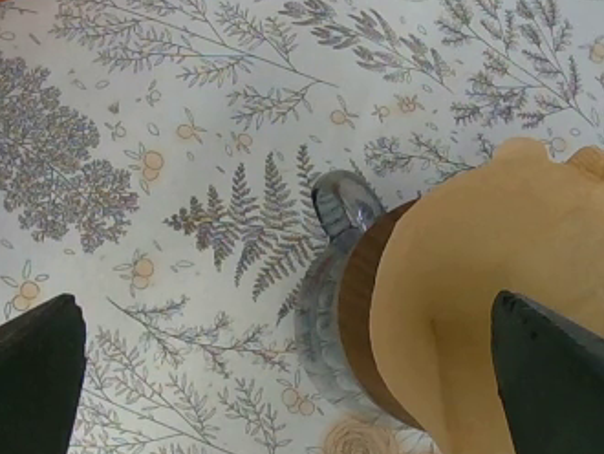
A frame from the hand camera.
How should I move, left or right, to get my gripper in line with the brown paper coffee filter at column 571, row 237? right
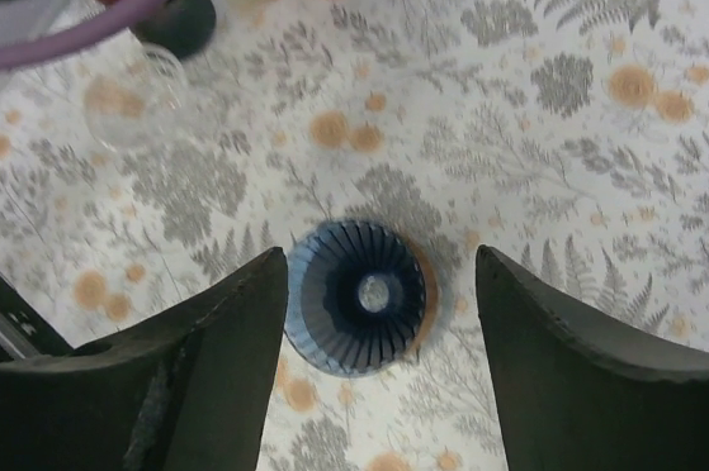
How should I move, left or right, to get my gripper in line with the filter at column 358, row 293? left
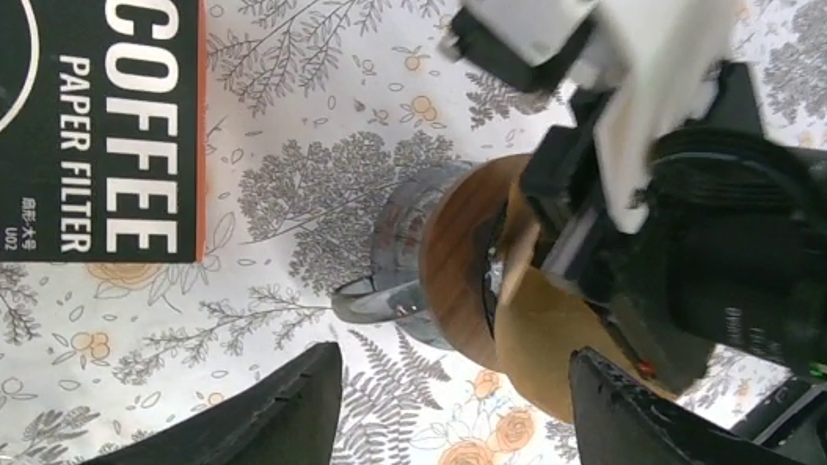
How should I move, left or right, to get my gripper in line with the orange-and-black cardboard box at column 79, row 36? left
